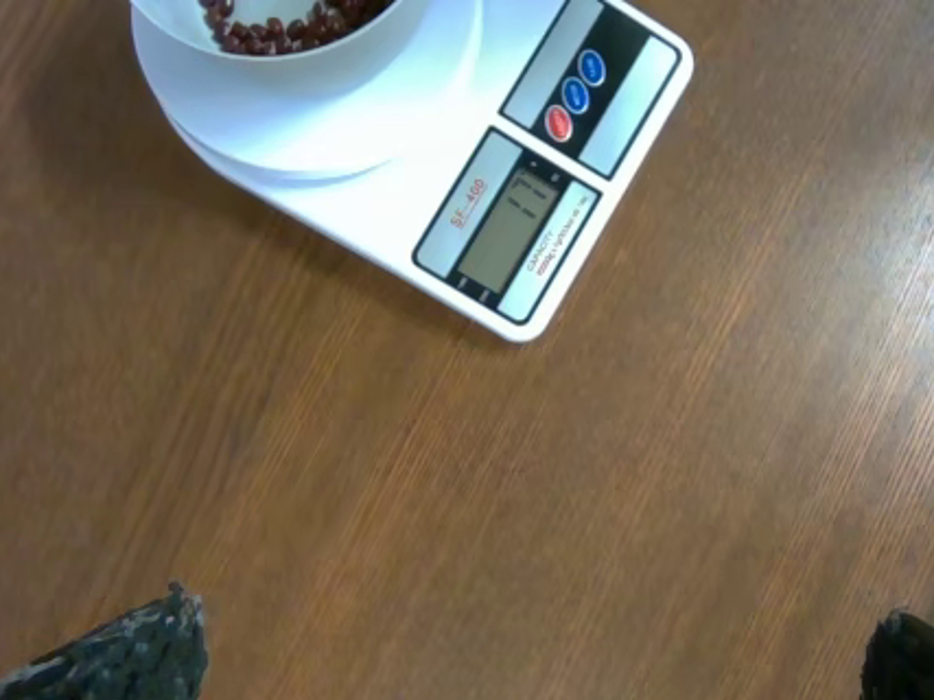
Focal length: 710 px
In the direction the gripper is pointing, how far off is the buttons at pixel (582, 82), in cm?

Approximately 26.2 cm.

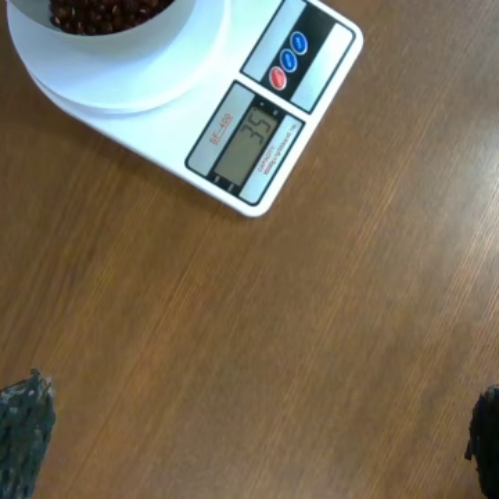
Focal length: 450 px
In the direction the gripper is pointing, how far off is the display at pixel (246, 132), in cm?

Approximately 23.2 cm.

